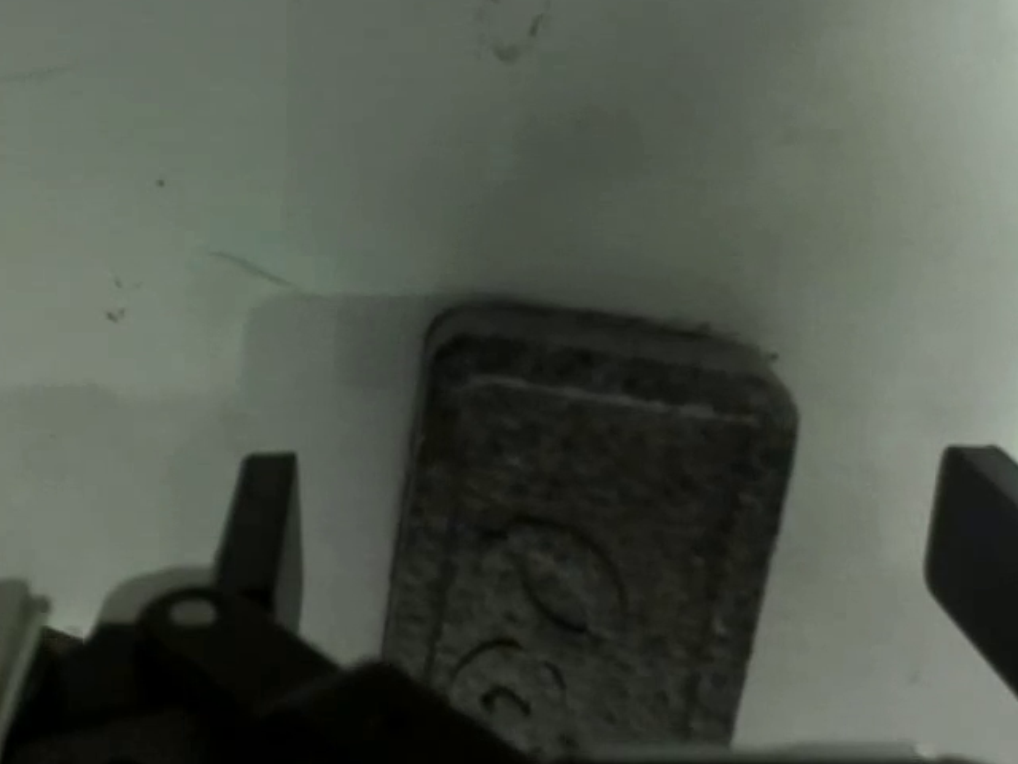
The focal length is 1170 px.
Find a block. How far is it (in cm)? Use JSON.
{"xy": [594, 535], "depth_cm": 16.0}
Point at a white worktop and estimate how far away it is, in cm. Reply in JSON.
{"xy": [32, 228], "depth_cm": 18.8}
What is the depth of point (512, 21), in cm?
17.6
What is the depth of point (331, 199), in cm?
18.2
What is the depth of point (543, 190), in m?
0.178
